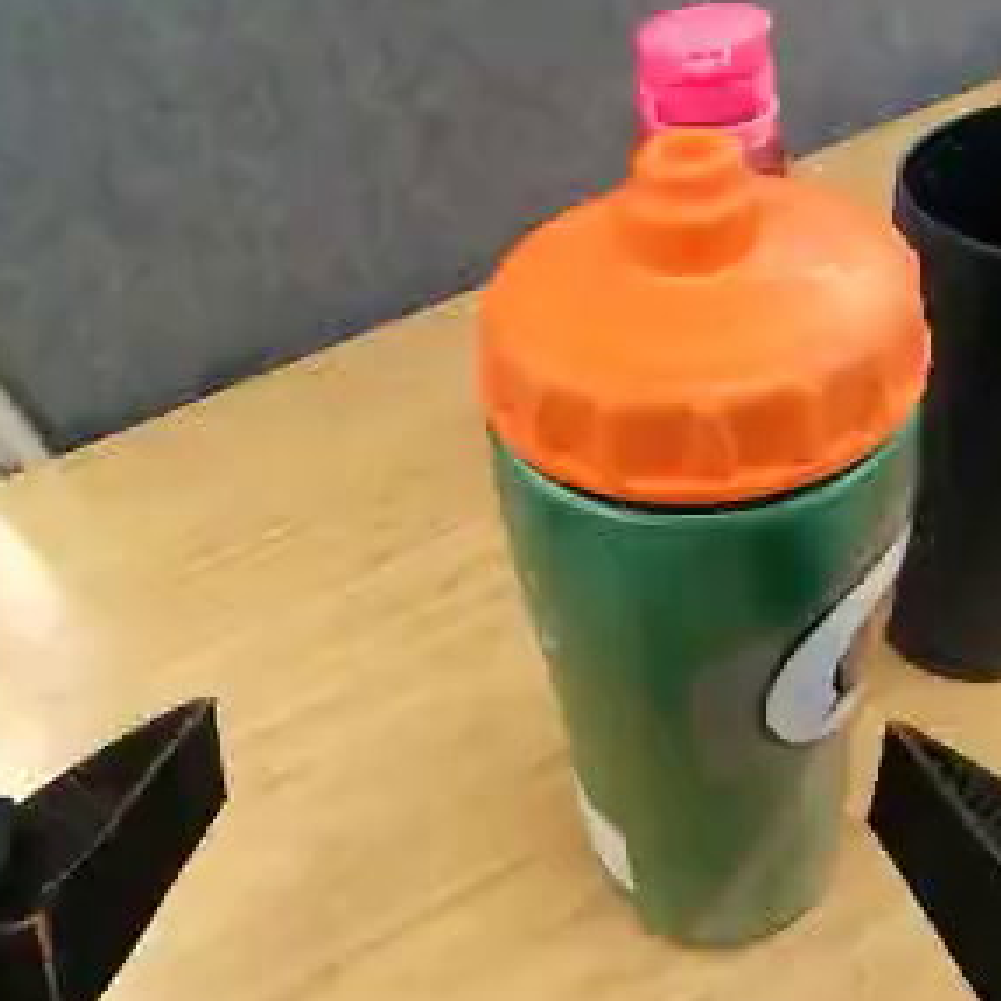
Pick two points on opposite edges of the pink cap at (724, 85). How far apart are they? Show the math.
Physical size ≈ 4.9 cm
Opposite edges: (637, 91), (776, 83)
Apparent size = √((776 - 637)² + (91 - 83)²) = 139 px
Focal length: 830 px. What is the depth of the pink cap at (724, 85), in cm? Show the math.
Distance from the camera = focal length × physical size / apparent size = 830 × 4.9 / 139 = 29.3 cm
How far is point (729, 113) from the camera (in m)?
0.29
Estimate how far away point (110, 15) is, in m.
0.39
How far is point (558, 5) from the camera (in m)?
0.48
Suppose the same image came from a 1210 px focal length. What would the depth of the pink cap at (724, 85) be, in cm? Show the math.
Distance from the camera = focal length × physical size / apparent size = 1210 × 4.9 / 139 = 42.7 cm
